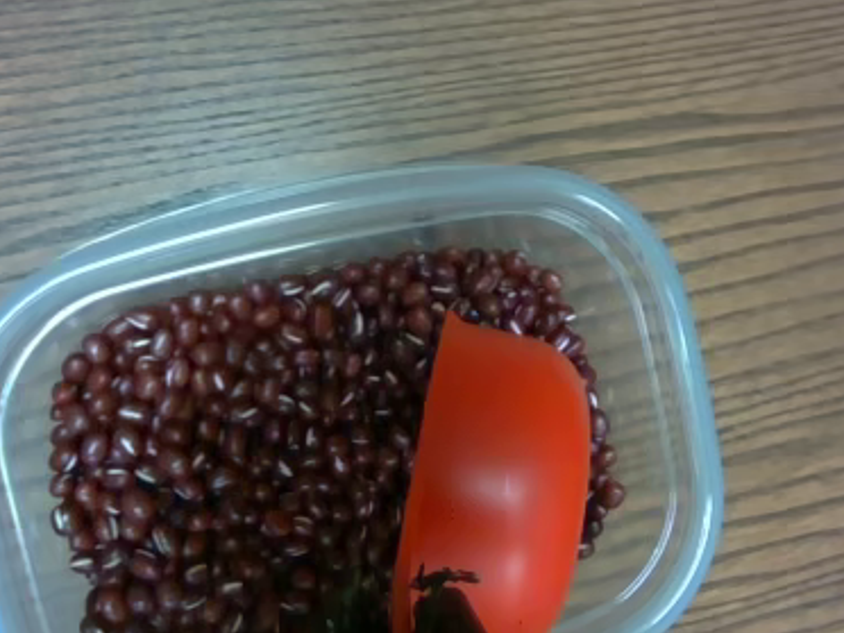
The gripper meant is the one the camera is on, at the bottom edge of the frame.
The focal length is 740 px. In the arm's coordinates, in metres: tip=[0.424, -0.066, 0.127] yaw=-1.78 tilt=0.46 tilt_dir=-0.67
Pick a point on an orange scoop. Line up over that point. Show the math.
Orange scoop: at (502, 459)
Where the gripper would land: (341, 489)
Gap right in the image ~ 0.020 m
Gap up in the image ~ 0.017 m
Image right, in the arm's axes = (cos(yaw), sin(yaw)) = (cos(-1.78), sin(-1.78)) = (-0.208, -0.978)
Image up, in the arm's axes = (-sin(yaw), cos(yaw)) = (0.978, -0.208)
Move = gap right * image right + gap up * image up = 0.020 * (-0.208, -0.978) + 0.017 * (0.978, -0.208) = (0.012, -0.023) m
Goal = tip + move = (0.424, -0.066) + (0.012, -0.023) = (0.436, -0.089) m
Length of the move = sqrt(0.012**2 + (-0.023)**2) = 0.026 m
Already lined up (within 0.02 m)? 0.026 >= 0.02, so no
